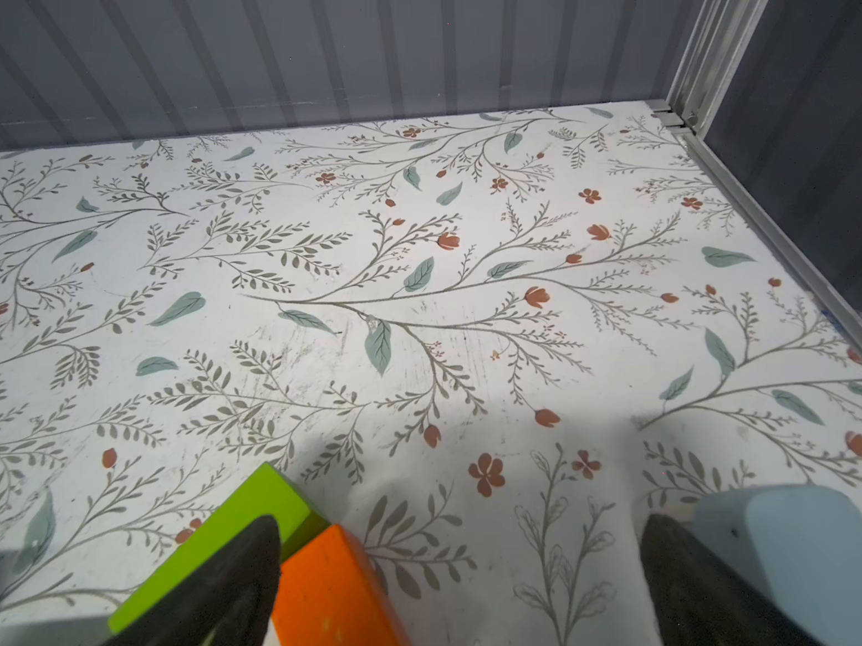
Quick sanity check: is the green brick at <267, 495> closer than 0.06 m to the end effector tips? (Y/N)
N
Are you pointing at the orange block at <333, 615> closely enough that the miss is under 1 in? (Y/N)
N
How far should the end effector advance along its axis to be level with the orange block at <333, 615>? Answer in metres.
0.005 m
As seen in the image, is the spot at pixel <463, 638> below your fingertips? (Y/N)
Y
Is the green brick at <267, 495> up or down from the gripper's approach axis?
down
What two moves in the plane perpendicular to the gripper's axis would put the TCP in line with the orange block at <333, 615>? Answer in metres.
left 0.043 m; down 0.042 m
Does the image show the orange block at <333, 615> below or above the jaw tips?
below
